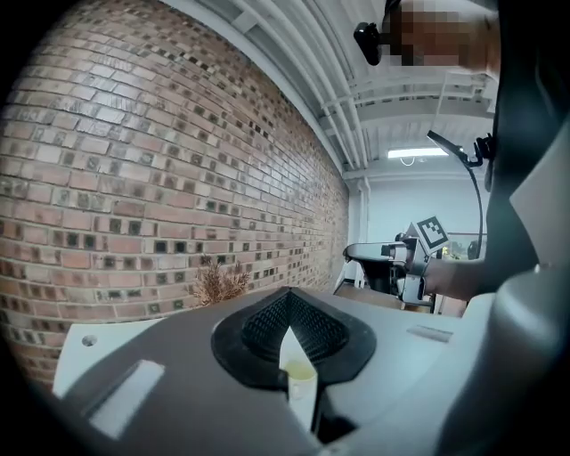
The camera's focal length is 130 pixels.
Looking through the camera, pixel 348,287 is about 2.6 meters away.
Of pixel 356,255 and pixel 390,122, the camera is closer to pixel 356,255.
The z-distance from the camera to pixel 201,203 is 0.5 meters.
